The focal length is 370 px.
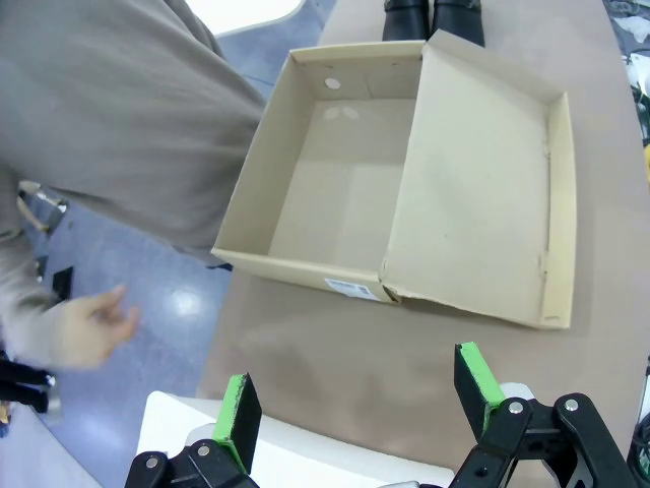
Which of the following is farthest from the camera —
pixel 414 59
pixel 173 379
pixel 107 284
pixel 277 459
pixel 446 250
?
pixel 107 284

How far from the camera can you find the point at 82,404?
1.921m

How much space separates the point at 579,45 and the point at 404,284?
55.8 cm

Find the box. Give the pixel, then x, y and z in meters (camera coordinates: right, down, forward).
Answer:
(335, 183), at (0.015, -0.099, 0.545)

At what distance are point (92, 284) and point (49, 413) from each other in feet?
3.718

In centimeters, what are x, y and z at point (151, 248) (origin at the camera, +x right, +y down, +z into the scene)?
(-104.0, -0.7, 204.8)

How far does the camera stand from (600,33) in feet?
1.510

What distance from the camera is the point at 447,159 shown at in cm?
39.2

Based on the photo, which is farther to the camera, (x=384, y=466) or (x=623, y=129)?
(x=623, y=129)

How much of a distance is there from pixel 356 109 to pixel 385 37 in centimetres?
14.7

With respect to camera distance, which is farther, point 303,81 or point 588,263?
point 303,81

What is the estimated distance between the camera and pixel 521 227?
39.9 centimetres

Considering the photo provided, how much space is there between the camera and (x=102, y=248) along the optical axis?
88.96 inches

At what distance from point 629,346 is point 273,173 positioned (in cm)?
54.1

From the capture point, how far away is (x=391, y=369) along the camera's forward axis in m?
0.432

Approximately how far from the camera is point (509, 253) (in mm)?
388

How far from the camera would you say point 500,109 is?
427 millimetres

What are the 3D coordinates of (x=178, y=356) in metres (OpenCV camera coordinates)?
(-0.752, 0.544, 1.732)
